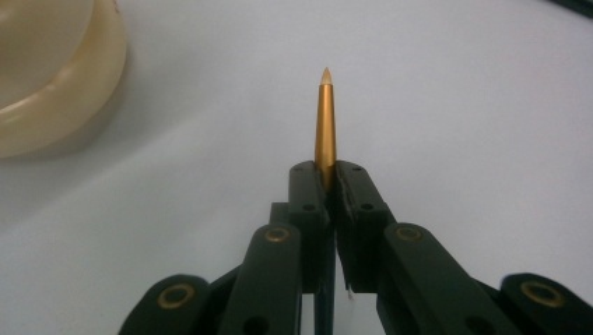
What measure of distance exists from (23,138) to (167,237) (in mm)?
66

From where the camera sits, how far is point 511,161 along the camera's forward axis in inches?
7.12

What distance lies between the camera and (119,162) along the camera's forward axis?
0.139 m

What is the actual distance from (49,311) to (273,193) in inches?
4.07

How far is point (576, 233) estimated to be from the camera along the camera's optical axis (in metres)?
0.179

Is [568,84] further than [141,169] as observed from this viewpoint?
Yes

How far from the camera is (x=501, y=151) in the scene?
0.593ft

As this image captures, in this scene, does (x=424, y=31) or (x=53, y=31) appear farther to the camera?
(x=424, y=31)

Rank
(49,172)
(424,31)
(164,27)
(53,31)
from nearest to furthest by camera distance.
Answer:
(53,31) < (49,172) < (164,27) < (424,31)

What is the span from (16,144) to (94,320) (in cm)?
7.7

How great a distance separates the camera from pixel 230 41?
162mm

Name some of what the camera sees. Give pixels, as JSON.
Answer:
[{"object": "thin makeup brush", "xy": [325, 117]}]

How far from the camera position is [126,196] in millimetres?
136

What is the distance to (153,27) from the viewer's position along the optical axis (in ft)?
0.509

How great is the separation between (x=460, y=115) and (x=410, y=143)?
0.040 metres

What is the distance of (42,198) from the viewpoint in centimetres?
13.0

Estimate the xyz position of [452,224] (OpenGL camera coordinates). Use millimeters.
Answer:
(85, -31, -164)

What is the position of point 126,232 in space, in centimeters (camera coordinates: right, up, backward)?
(-7.5, -2.9, -13.3)
